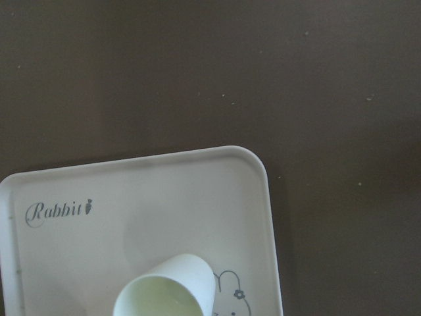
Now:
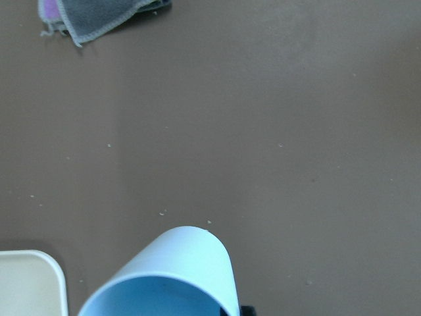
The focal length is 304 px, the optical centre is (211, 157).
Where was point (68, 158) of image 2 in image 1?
[259, 53]
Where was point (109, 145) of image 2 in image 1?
[304, 35]
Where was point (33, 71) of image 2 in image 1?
out of view
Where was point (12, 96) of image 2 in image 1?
out of view
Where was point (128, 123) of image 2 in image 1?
[325, 9]
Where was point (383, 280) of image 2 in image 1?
out of view
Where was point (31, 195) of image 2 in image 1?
[222, 95]
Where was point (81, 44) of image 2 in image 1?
out of view
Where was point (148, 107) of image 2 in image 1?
out of view
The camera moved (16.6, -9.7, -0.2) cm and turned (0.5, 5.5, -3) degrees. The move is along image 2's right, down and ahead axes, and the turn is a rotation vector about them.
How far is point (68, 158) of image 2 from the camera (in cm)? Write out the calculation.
In image 1: (259, 53)
Lens distortion: small
With the camera's turn undone = (259, 53) rotated by (-0.5, -5.5, 3) degrees = (235, 59)
Parallax in x = 235 − 68 = 167 px
Pixels from centre = 235 − 211 = 24 px
Depth = (focal length × move right − pixels from centre × move ahead) ÷ parallax = (304 × 16.6 − 24 × (-0.2)) ÷ 167 = (5046.4 − (-4.8)) ÷ 167 = 5051.2 ÷ 167 = 30.2 cm
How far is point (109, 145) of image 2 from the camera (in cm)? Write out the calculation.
In image 1: (304, 35)
Lens distortion: small
With the camera's turn undone = (304, 35) rotated by (-0.5, -5.5, 3) degrees = (279, 45)
Parallax in x = 279 − 109 = 170 px
Pixels from centre = 279 − 211 = 68 px
Depth = (focal length × move right − pixels from centre × move ahead) ÷ parallax = (304 × 16.6 − 68 × (-0.2)) ÷ 170 = (5046.4 − (-13.6)) ÷ 170 = 5060 ÷ 170 = 29.8 cm
